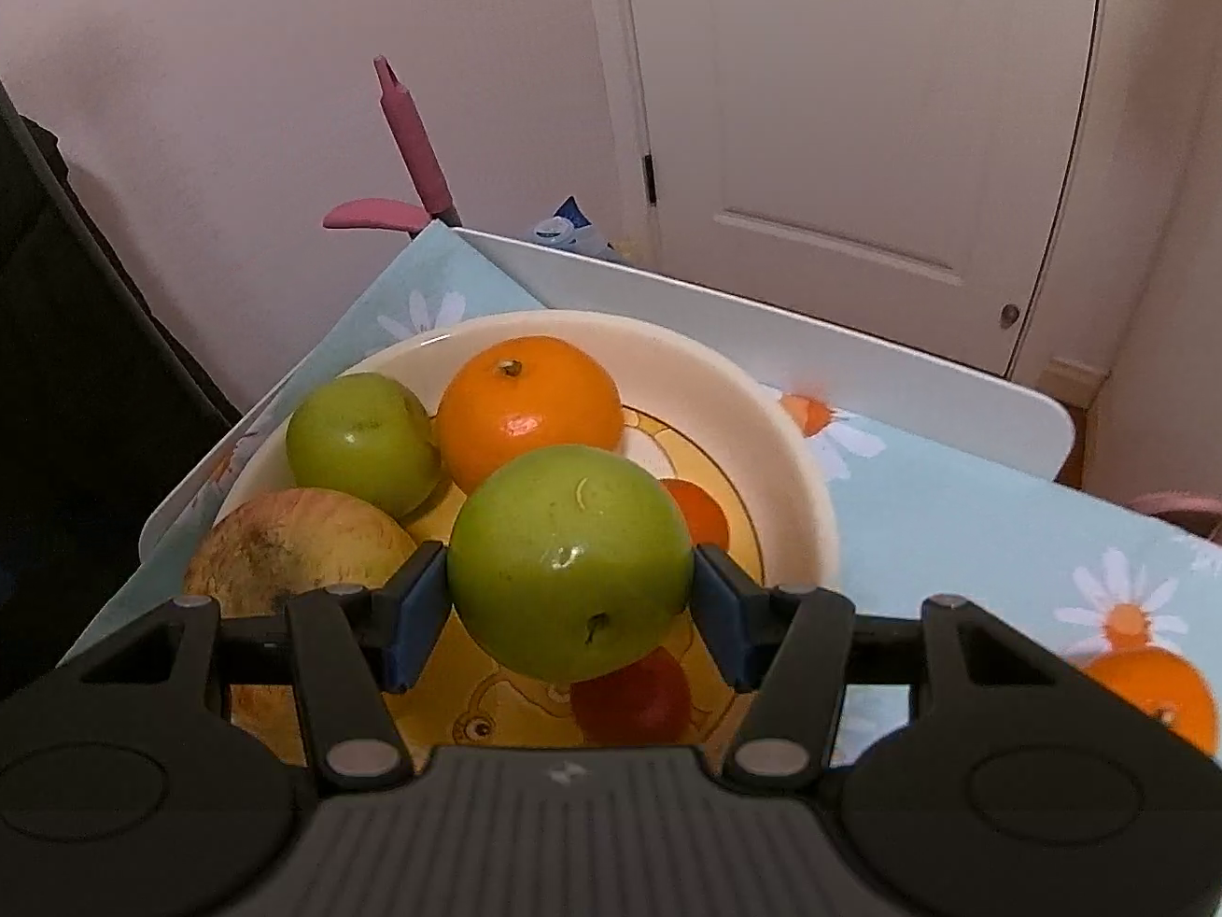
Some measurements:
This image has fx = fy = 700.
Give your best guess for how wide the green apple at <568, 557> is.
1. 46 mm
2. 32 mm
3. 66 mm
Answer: 1. 46 mm
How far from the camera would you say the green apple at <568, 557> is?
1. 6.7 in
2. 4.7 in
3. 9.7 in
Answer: 2. 4.7 in
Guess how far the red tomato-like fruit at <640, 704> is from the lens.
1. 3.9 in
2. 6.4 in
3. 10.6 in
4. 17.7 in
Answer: 2. 6.4 in
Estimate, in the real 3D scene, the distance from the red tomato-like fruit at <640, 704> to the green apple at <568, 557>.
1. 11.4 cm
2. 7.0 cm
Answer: 2. 7.0 cm
